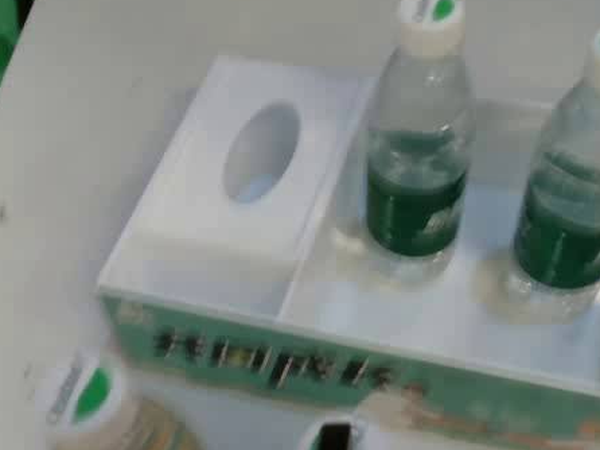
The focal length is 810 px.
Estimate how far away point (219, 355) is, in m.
0.467
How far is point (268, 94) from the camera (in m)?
0.533
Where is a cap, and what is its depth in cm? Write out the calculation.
Pixel: (431, 14)
Edges: (398, 22), (463, 22)
Size in pixels = 463 − 398 = 65 px
True size ≈ 3.0 cm
Depth = focal length × true size ÷ size in pixels = 810 × 3.0 ÷ 65 = 37.4 cm
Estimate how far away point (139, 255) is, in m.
0.466
